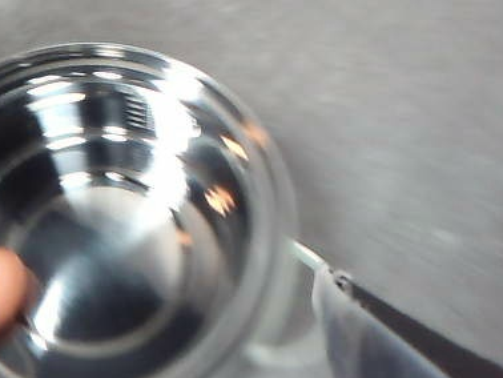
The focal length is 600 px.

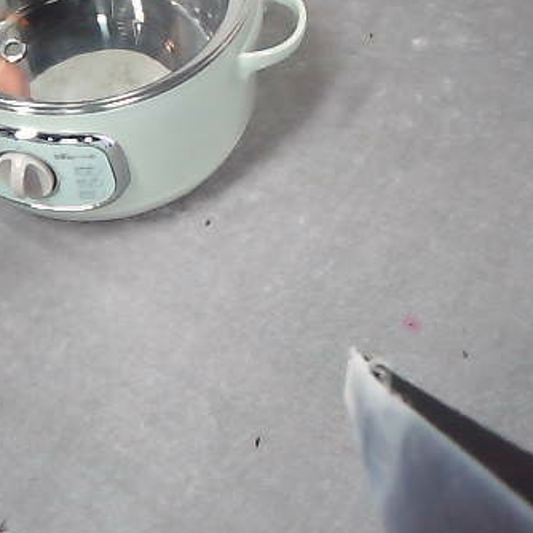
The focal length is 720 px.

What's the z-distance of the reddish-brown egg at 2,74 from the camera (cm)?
~52.1 cm
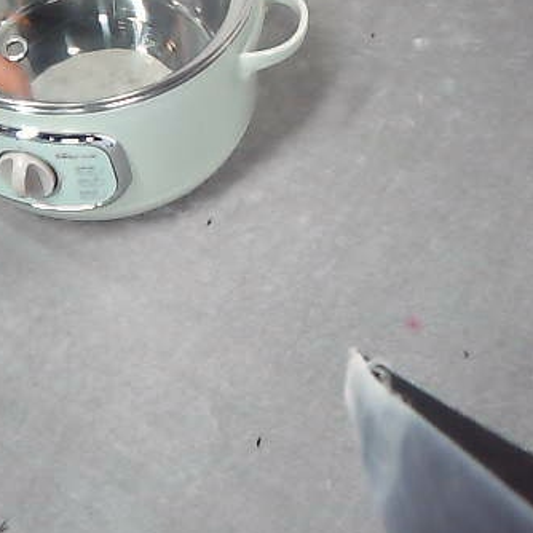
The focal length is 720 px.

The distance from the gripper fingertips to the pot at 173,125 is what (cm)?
~34.0 cm
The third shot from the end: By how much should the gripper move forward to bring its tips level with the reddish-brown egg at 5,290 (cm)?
~22.4 cm
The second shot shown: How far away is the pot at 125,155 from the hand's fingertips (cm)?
~33.7 cm
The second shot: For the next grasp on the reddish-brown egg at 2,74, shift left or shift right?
left
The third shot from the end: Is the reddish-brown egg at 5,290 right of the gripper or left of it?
left
